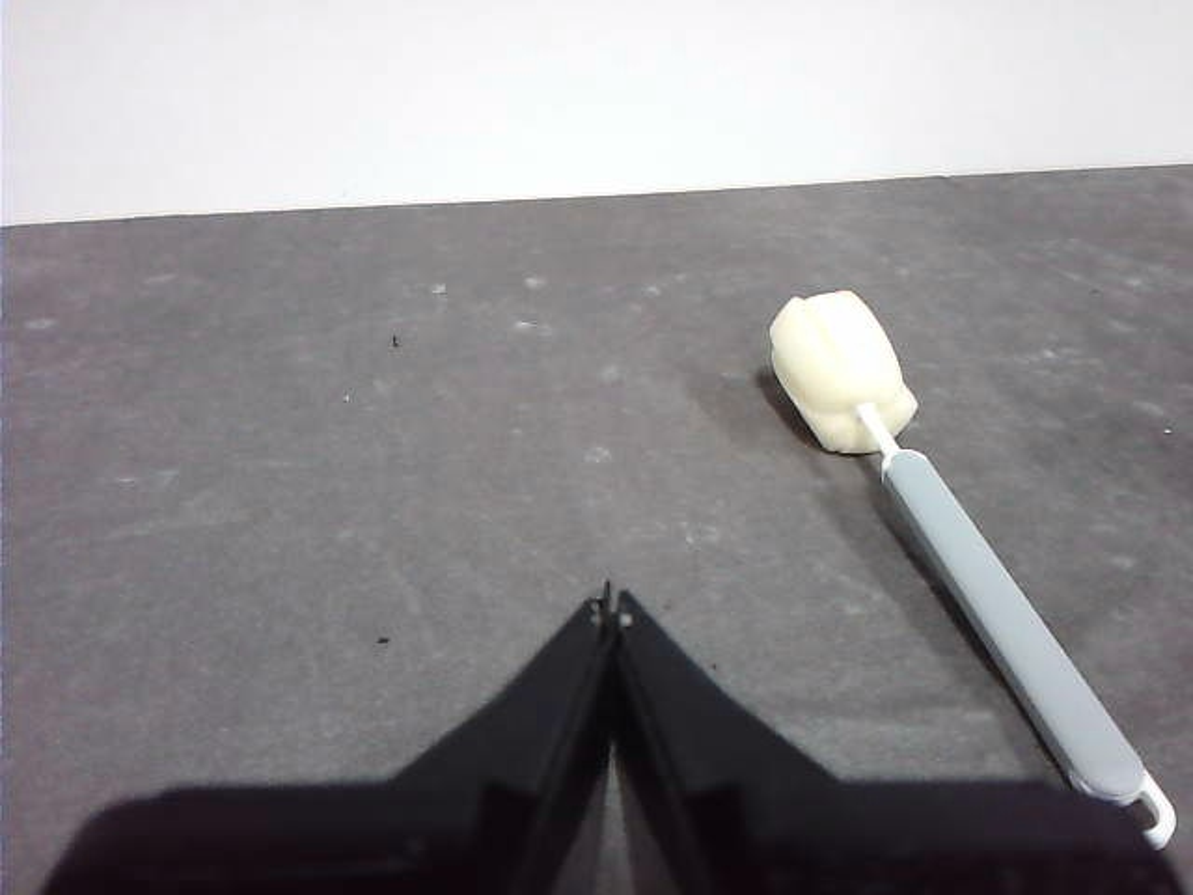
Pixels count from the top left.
Does the grey handle near <1083, 735> measure less than 0.008 metres from side to side? Write 1 for yes and 0 for no.
0
Sanity check: how long is the grey handle near <1083, 735> really?
0.146 metres
